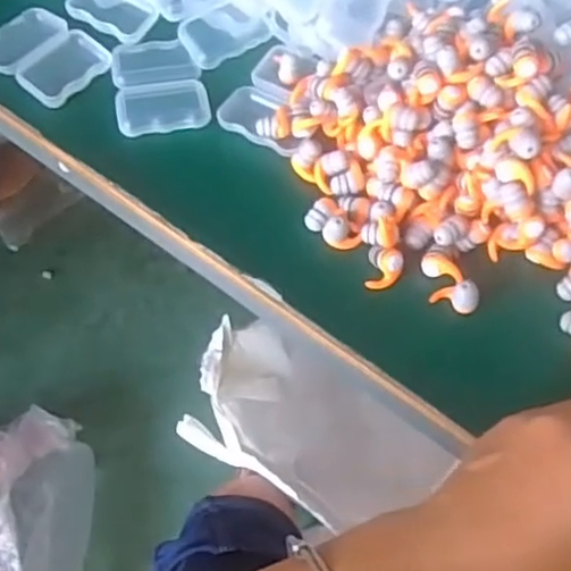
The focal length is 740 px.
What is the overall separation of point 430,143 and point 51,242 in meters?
0.959

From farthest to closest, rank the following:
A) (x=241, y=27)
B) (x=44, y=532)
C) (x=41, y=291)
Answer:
(x=41, y=291)
(x=44, y=532)
(x=241, y=27)

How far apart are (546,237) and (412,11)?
176mm

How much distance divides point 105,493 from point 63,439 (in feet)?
0.310

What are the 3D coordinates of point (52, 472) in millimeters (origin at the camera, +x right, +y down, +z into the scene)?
(-323, 260, 1001)

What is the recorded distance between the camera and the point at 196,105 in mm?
450

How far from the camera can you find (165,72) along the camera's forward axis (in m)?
0.469

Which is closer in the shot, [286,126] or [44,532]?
[286,126]

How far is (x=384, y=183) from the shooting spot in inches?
16.03

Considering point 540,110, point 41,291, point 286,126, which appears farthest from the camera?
point 41,291

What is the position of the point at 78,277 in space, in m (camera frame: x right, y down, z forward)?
(-0.347, -0.013, 1.226)

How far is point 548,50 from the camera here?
1.366 feet

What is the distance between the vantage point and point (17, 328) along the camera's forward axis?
1.178 m

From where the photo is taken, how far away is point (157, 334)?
3.934ft

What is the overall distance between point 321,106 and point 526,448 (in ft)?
0.773

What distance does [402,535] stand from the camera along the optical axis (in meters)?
0.282

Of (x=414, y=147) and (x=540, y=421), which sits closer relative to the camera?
(x=540, y=421)

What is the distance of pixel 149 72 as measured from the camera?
0.468 meters

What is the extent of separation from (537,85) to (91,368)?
928mm

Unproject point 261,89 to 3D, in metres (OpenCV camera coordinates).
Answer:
(-0.015, -0.121, 0.460)

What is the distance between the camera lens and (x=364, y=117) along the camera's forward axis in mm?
426

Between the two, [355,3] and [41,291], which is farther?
[41,291]

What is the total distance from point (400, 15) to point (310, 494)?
14.94 inches
